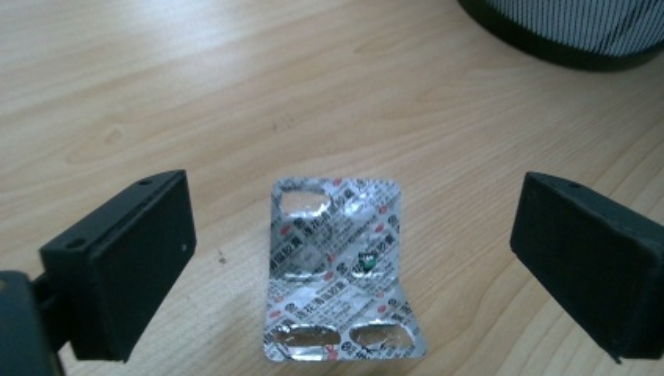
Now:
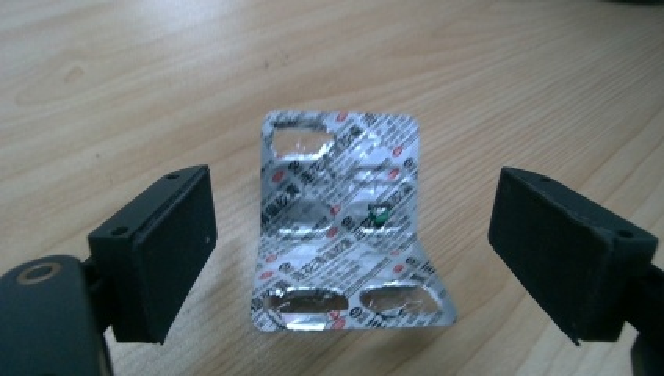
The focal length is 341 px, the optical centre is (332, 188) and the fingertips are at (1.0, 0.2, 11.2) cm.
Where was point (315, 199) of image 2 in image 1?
[315, 249]
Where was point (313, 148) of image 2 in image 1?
[314, 207]
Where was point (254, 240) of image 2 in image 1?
[264, 281]
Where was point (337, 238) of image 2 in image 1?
[332, 281]
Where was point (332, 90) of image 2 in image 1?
[330, 149]
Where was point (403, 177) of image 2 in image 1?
[387, 231]
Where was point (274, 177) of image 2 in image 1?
[282, 231]
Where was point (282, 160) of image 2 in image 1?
[288, 217]
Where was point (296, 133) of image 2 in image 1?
[300, 195]
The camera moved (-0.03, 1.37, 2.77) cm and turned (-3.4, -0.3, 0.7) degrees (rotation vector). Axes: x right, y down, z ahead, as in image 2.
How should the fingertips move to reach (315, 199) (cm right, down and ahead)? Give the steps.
In image 1: (315, 249)
Lens distortion: small
With the camera's turn undone = (315, 249) rotated by (3.4, 0.3, -0.7) degrees = (318, 228)
Parallax in y = 228 - 199 = 29 px
Pixels from centre = 228 - 188 = 40 px
Depth = (focal length * move down - pixels from centre * move ahead) / parallax = (341 * 1.37 - 40 * 2.77) / 29 = (467.17 - 110.8) / 29 = 356.37 / 29 = 12.3 cm
Right of the camera = (x - centre x) * depth / focal length = (315 - 332) * 12.3 / 341 = -0.6 cm
Down from the camera = (y - centre y) * depth / focal length = (199 - 188) * 12.3 / 341 = 0.4 cm
Offset = (right, down, depth) - fingertips = (-0.6, 0.4, 12.3) - (1.0, 0.2, 11.2) = (-1.6, 0.2, 1.1) cm
If I closed now, would that point be between the fingertips? maybe
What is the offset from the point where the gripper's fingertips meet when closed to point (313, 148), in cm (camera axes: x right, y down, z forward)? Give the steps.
In image 1: (314, 207)
Lens distortion: small
With the camera's turn undone = (314, 207) rotated by (3.4, 0.3, -0.7) degrees = (316, 187)
Parallax in y = 187 - 148 = 39 px
Pixels from centre = 187 - 188 = -1 px
Depth = (focal length * move down - pixels from centre * move ahead) / parallax = (341 * 1.37 - (-1) * 2.77) / 39 = (467.17 - (-2.77)) / 39 = 469.94 / 39 = 12.0 cm
Right of the camera = (x - centre x) * depth / focal length = (313 - 332) * 12.0 / 341 = -0.7 cm
Down from the camera = (y - centre y) * depth / focal length = (148 - 188) * 12.0 / 341 = -1.4 cm
Offset = (right, down, depth) - fingertips = (-0.7, -1.4, 12.0) - (1.0, 0.2, 11.2) = (-1.7, -1.6, 0.8) cm
If I closed now, would that point be between the fingertips? maybe
